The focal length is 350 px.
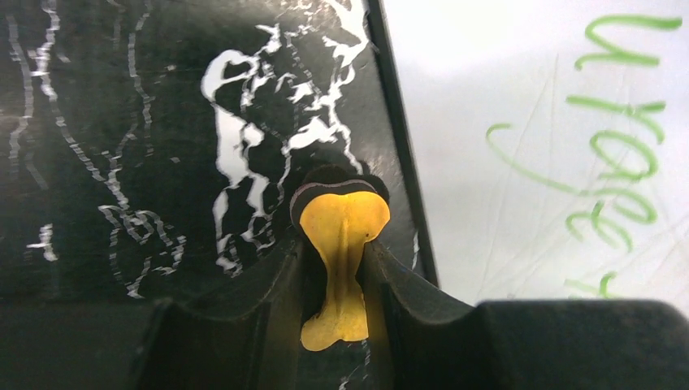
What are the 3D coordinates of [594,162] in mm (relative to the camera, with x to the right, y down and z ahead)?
(79, -11, 107)

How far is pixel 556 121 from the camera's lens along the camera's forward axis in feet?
0.353

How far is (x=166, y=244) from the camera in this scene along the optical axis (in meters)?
0.147

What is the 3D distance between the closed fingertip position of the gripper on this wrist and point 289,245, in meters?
0.030

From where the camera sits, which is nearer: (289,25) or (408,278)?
(408,278)

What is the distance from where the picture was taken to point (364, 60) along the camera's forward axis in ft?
0.437

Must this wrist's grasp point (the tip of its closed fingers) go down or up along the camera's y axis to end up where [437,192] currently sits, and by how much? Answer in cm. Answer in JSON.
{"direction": "up", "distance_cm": 2.0}

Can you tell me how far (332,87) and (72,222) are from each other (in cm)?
11.5

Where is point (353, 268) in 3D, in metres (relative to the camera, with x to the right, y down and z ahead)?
(0.006, 0.026, 0.132)

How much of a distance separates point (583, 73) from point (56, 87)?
6.52 inches

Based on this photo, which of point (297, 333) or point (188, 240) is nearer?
point (297, 333)

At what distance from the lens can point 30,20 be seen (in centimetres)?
10.9

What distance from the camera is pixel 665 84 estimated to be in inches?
3.44

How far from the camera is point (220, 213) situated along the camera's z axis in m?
0.147

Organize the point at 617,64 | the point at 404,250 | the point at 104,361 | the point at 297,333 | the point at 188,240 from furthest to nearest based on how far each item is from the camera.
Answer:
the point at 404,250
the point at 188,240
the point at 297,333
the point at 617,64
the point at 104,361

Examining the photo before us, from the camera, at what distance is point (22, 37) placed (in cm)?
11.1

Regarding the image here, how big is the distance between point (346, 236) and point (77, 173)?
0.338 ft

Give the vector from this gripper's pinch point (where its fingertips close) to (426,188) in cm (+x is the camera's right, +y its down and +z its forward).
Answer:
(4.2, -2.2, 0.6)

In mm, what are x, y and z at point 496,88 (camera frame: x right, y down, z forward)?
(52, -36, 114)

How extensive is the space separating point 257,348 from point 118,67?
0.360 ft

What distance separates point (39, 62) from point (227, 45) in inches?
2.39

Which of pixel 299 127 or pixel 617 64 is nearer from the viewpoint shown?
pixel 617 64

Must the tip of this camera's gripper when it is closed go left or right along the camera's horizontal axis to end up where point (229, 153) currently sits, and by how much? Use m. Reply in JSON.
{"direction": "left", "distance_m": 0.040}

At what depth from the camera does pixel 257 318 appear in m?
0.064

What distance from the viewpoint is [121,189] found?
135 mm

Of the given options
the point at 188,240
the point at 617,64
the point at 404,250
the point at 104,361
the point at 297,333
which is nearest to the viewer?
the point at 104,361

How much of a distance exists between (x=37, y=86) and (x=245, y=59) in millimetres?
70
